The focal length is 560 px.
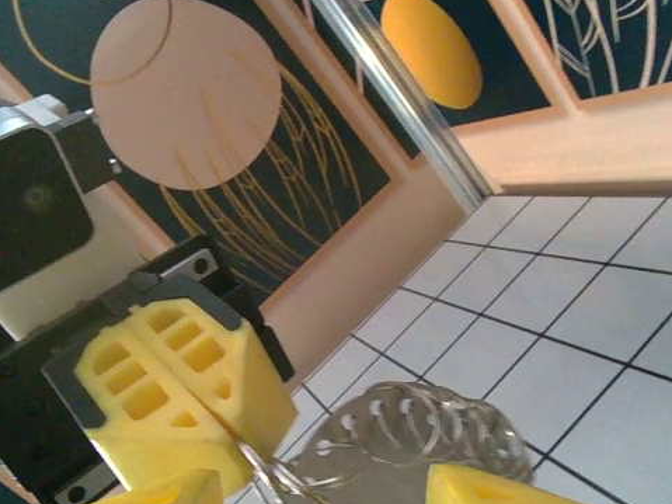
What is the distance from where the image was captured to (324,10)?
0.807 meters

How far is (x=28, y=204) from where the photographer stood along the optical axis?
6.25 inches

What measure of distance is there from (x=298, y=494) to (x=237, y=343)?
0.042m

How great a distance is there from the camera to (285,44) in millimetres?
800

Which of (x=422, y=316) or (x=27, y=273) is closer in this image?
(x=27, y=273)

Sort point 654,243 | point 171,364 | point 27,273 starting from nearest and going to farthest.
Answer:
point 171,364 → point 27,273 → point 654,243

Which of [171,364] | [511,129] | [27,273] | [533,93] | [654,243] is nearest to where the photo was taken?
[171,364]

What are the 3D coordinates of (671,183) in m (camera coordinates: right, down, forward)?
(0.352, -0.071, 0.599)

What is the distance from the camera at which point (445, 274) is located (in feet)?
2.502

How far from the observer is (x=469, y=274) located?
724mm

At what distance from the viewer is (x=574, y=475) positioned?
40.2 centimetres

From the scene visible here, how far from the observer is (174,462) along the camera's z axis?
0.416 ft

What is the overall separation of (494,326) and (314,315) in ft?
1.057

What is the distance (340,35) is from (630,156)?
42.7 centimetres

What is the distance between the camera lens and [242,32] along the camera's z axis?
30.62 inches

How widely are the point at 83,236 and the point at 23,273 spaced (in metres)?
0.021

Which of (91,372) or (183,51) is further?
(183,51)

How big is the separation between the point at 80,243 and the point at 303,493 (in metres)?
0.108

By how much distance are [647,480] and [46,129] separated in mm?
402

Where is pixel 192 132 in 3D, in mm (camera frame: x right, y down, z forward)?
(-198, -163, 768)

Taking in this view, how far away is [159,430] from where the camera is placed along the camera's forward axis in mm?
128

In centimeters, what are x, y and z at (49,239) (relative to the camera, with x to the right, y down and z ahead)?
(-8.8, -0.4, 16.8)

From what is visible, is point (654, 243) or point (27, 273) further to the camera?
point (654, 243)
